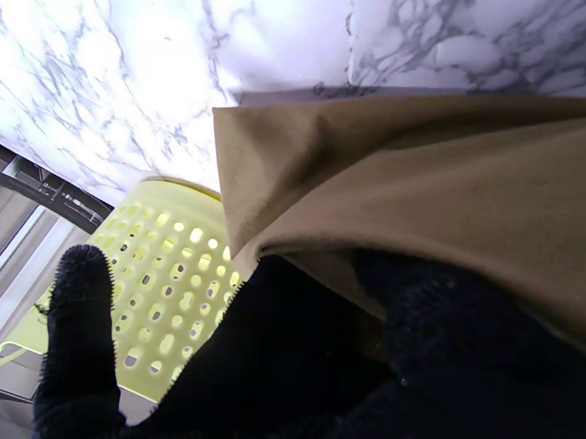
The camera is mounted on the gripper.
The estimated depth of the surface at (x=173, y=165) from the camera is 28 centimetres.
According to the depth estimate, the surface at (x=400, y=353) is 6 centimetres from the camera.
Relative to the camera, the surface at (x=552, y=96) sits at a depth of 12 centimetres.
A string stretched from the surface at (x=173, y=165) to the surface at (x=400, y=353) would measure 26 centimetres.
